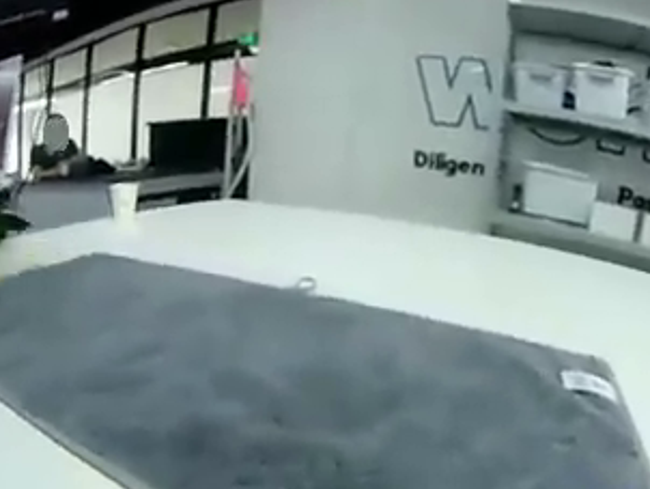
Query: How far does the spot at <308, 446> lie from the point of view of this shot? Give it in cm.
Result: About 24.1 centimeters
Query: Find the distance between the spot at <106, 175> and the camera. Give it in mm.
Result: About 2786 millimeters
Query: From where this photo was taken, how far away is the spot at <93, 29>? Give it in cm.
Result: About 454.0 centimeters
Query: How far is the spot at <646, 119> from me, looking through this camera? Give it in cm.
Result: About 173.4 centimeters
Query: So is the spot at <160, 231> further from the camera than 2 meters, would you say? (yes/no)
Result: No
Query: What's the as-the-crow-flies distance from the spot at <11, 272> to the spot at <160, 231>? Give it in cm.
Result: About 35.9 centimeters
